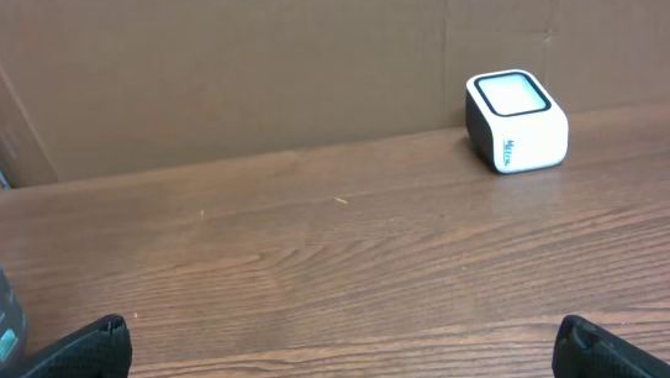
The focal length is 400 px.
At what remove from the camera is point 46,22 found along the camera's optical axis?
22.05 inches

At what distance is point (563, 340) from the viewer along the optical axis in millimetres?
89

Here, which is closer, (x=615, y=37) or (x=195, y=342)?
(x=195, y=342)

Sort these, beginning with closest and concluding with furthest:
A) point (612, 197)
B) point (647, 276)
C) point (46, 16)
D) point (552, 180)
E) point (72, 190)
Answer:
1. point (647, 276)
2. point (612, 197)
3. point (552, 180)
4. point (46, 16)
5. point (72, 190)

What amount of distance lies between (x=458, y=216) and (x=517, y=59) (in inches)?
11.96

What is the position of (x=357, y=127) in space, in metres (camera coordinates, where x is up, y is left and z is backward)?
(0.095, -0.035, -0.629)

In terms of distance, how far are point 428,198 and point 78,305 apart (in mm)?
374

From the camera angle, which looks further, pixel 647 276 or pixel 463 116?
pixel 463 116

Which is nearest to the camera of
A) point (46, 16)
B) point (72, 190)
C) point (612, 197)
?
point (612, 197)

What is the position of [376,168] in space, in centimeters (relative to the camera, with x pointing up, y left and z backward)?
(2.7, -5.6, -53.7)

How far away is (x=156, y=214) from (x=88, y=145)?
0.242 metres

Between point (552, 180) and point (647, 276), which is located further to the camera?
point (552, 180)

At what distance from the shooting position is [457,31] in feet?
1.841

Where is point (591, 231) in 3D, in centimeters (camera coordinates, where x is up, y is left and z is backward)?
(-4.0, -23.9, -36.9)

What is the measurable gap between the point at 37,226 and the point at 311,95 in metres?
0.412

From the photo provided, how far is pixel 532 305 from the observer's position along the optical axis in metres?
0.304

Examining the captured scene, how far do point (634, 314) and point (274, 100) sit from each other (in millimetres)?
499

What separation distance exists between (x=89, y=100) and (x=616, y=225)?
70.4 centimetres

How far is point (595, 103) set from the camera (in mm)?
616

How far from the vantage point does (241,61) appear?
578 mm

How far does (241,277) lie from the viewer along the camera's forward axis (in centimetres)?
38.0

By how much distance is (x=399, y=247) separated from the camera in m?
0.387

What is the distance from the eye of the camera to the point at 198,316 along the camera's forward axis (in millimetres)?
342
